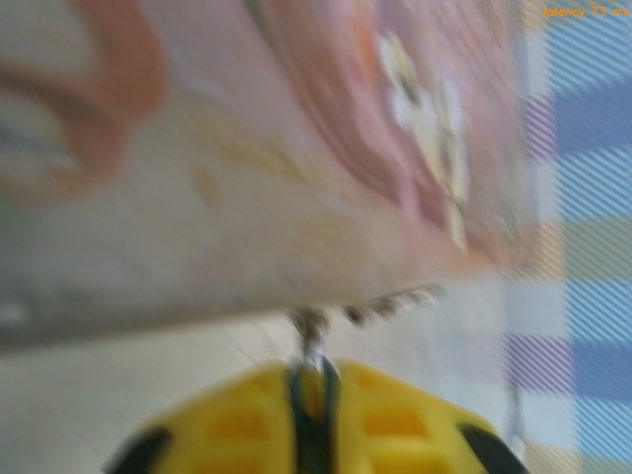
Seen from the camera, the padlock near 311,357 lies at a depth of 0.079 m.
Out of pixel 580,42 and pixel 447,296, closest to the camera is pixel 447,296.
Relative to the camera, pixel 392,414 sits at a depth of 0.070 m.
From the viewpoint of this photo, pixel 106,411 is 0.100 m away.
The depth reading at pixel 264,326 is 0.149 m.
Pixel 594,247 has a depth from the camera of 0.531 m.
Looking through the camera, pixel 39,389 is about 0.088 m away.
